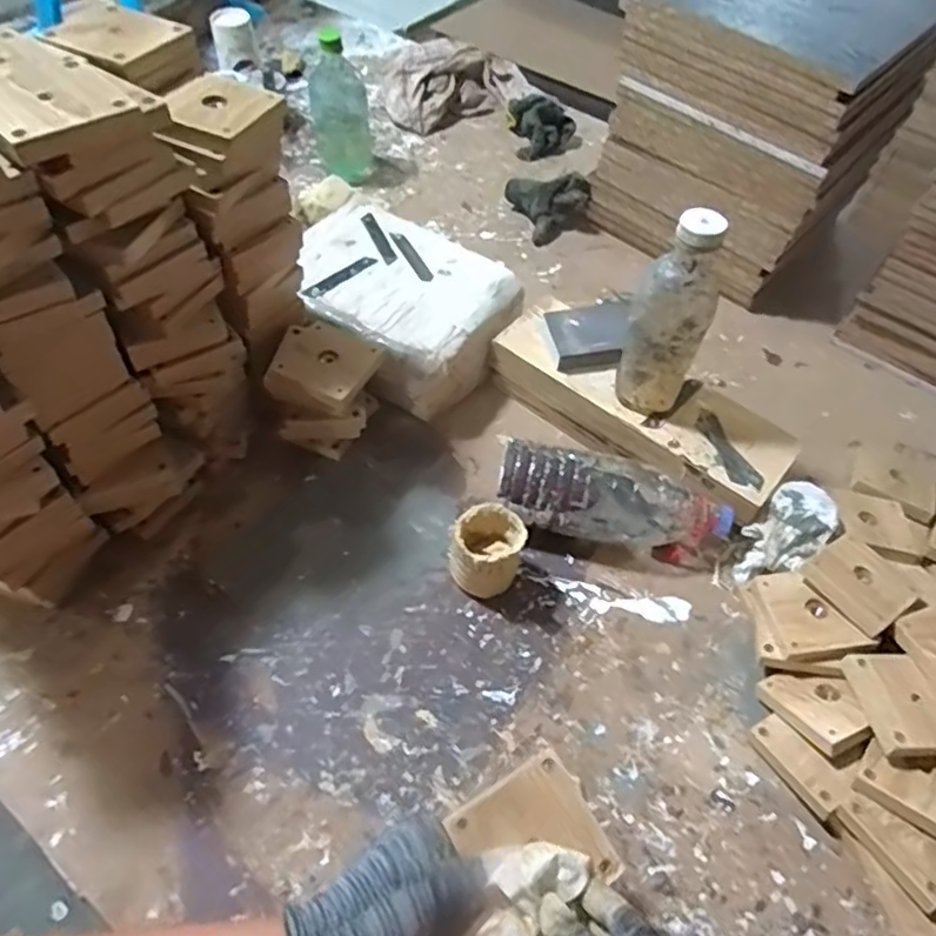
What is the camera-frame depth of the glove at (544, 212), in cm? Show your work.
Edge pixels: (504, 195), (591, 195)
Physical span across the view ≈ 12.8 cm
Span in pixels = 591 - 504 = 87 px
Focal length ≈ 680 px
Depth = focal length · physical span / span in pixels = 680 · 12.8 / 87 = 100.0 cm
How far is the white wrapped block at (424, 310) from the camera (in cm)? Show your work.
Edge pixels: (299, 255), (488, 362)
Physical span across the view ≈ 26.0 cm
Span in pixels = √((488 - 299)² + (362 - 255)²) = 217 px
Depth = focal length · physical span / span in pixels = 680 · 26.0 / 217 = 81.5 cm
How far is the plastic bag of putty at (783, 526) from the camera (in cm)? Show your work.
Edge pixels: (822, 488), (736, 584)
Physical span across the view ≈ 12.9 cm
Span in pixels = √((822 - 736)² + (584 - 488)²) = 129 px
Depth = focal length · physical span / span in pixels = 680 · 12.9 / 129 = 68.0 cm
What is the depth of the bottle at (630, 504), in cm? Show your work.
Edge pixels: (499, 472), (731, 533)
Physical span across the view ≈ 24.1 cm
Span in pixels = √((731 - 499)² + (533 - 472)²) = 240 px
Depth = focal length · physical span / span in pixels = 680 · 24.1 / 240 = 68.3 cm
